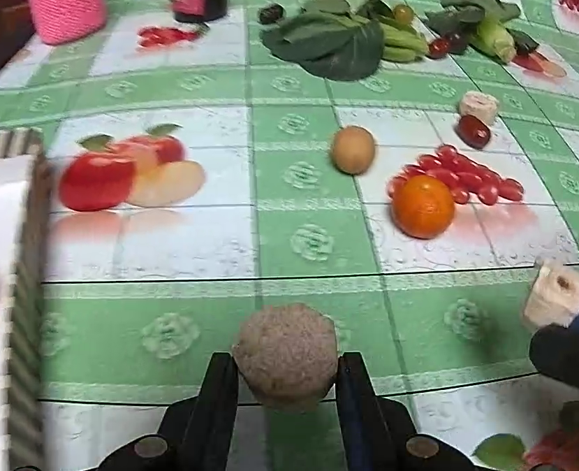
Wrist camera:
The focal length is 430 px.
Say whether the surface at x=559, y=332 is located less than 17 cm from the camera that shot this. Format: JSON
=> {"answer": true}
